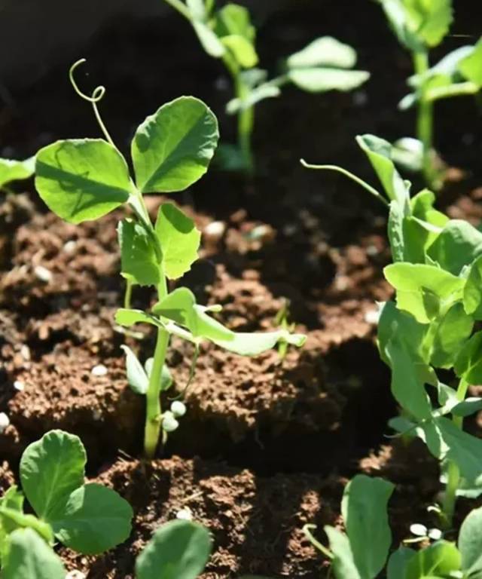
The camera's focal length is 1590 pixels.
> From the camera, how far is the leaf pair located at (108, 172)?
21.0 inches
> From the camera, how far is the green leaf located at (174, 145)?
21.1 inches
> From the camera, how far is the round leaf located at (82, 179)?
21.1 inches
